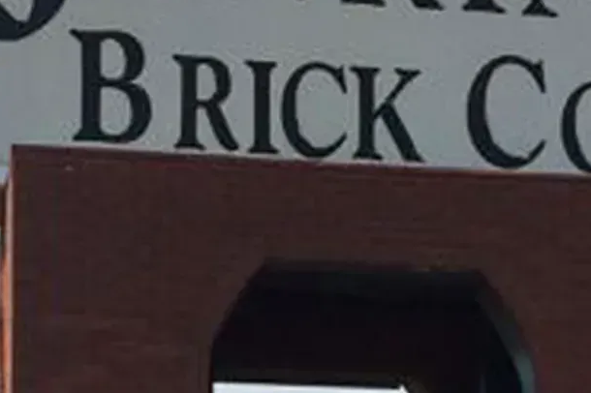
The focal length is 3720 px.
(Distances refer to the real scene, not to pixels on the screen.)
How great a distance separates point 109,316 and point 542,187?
91.1 inches

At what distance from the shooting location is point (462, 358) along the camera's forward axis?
20664 mm

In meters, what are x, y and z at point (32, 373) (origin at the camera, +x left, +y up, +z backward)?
(1.26, -0.85, -17.93)

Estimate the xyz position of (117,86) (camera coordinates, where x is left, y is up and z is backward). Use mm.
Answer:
(896, 554, -18772)

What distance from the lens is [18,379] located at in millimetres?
17896

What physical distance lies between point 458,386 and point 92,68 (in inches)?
127

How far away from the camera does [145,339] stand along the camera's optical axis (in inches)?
712

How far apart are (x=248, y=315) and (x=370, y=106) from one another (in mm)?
2009

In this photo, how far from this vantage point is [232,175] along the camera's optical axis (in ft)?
60.3

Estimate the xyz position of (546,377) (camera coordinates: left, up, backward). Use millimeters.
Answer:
(-1245, -900, -18441)

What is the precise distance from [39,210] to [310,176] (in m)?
1.36

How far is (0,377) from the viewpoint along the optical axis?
18586mm

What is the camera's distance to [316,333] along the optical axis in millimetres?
20657

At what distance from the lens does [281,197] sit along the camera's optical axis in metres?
18.4

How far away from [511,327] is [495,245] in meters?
0.43

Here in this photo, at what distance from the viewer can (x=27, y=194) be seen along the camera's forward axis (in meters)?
18.2

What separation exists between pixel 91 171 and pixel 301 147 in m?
1.20

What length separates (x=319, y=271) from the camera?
1884cm
